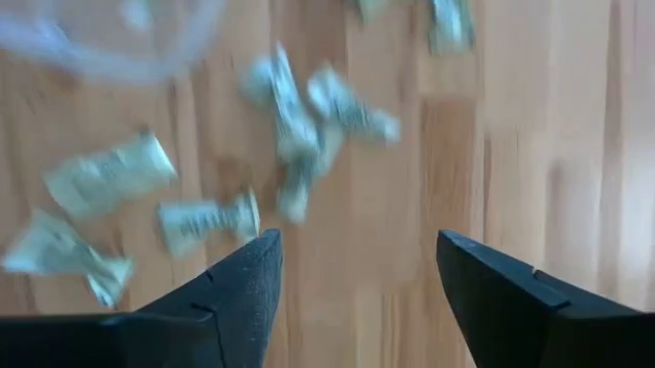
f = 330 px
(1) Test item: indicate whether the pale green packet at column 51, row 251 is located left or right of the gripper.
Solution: That's left.
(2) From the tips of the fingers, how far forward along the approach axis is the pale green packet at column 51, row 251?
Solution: The pale green packet at column 51, row 251: 5.8 centimetres.
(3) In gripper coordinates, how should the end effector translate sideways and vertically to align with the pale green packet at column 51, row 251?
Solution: You'd move 16.3 centimetres left and 4.1 centimetres down.
